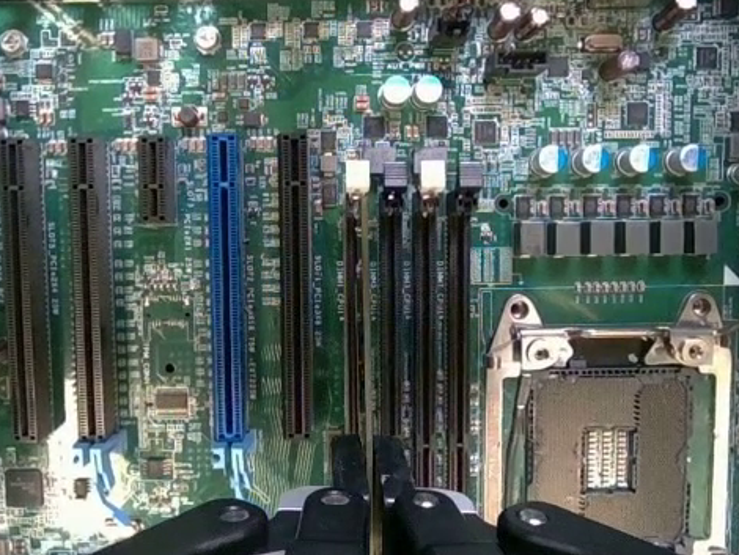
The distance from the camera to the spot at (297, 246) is 18.7 cm.
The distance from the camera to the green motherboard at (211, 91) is 18.5 cm.
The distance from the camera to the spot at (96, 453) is 17.2 cm.
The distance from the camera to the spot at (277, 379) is 19.0 cm.
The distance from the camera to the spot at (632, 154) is 18.7 cm.
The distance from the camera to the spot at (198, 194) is 18.6 cm.
